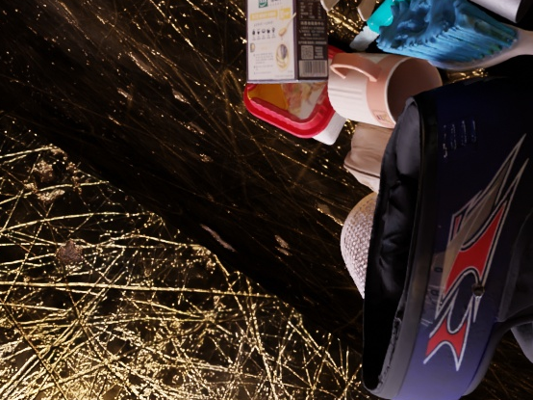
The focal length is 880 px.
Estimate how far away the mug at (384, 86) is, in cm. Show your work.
Edge pixels: (329, 69), (442, 85)
True size ≈ 12.6 cm
Size in pixels = √((442 - 329)² + (85 - 69)²) = 114 px
Distance = focal length × true size / size in pixels = 880 × 12.6 / 114 = 97.3 cm
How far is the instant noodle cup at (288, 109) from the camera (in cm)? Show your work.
Edge pixels: (243, 92), (346, 120)
True size ≈ 13.2 cm
Size in pixels = √((346 - 243)² + (120 - 92)²) = 107 px
Distance = focal length × true size / size in pixels = 880 × 13.2 / 107 = 108.6 cm
